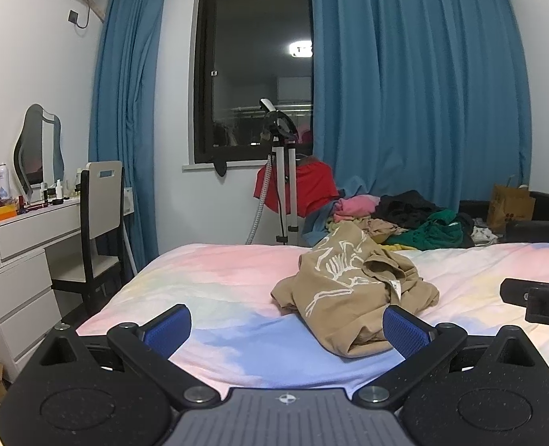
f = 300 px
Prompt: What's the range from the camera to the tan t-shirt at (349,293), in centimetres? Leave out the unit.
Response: 46

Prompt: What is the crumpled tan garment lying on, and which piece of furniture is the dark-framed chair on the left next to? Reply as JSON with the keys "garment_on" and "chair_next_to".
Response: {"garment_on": "bed", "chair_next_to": "white dressing table"}

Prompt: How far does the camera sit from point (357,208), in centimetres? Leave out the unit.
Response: 153

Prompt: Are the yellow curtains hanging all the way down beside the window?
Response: The curtains are blue, not yellow.

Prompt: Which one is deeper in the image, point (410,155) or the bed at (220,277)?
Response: point (410,155)

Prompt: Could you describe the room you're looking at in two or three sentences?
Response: I see a bedroom with a bed in the middle and some crumpled clothing on it, with more clothes piled towards the back. Behind it are tall windows with long curtains, and it looks dark outside. On the left are a white dressing table with drawers, a mirror and a chair, and black gripper fingers show at the bottom of my view.

